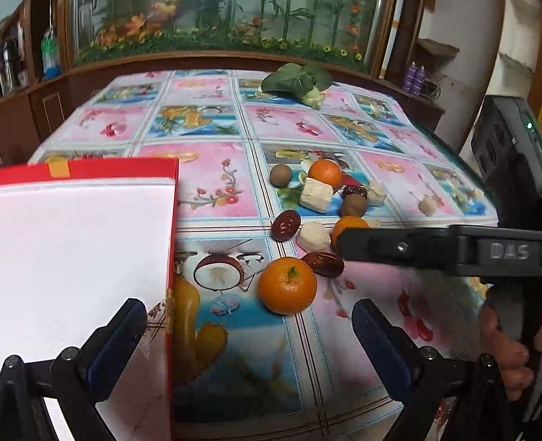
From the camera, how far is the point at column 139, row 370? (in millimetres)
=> 99 millimetres
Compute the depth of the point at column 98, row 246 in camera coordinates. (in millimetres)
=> 143 millimetres
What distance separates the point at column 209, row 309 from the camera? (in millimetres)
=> 141 millimetres
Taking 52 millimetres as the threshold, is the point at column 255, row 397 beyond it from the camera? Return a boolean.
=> true
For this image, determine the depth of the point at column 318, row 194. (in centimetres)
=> 21.1 centimetres
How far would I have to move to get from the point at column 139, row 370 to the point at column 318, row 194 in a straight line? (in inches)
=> 7.4 inches
